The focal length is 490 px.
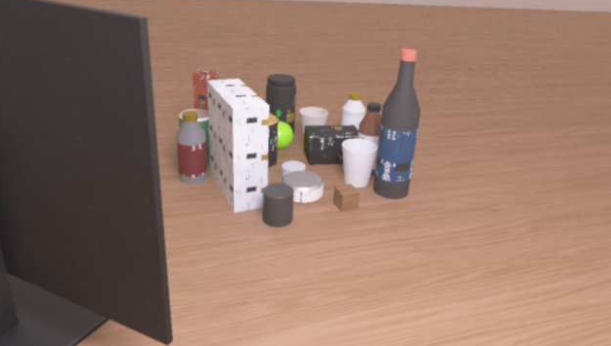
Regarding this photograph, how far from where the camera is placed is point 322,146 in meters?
1.113

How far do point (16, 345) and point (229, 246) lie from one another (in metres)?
0.315

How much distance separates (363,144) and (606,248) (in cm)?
51.1

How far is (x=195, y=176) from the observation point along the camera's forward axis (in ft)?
3.345

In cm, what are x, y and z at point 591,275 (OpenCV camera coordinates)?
(48.0, 17.3, 79.4)

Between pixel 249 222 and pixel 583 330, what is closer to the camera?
pixel 583 330

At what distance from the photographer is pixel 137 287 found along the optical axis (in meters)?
0.510

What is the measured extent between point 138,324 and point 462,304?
45.2 cm

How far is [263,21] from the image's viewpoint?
2.839 meters

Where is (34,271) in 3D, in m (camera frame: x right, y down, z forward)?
(-0.309, 0.112, 0.591)

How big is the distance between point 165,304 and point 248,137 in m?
0.419

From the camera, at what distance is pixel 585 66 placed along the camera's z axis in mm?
2279

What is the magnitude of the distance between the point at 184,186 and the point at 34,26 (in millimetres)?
600

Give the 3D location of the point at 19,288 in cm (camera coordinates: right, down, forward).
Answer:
(-39.2, 15.8, 71.4)

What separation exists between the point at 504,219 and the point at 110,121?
2.541 ft

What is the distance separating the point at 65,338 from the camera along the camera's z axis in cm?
63.4

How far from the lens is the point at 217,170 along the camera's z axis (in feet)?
3.310

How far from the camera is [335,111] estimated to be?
4.854 feet

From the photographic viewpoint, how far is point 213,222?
899 millimetres
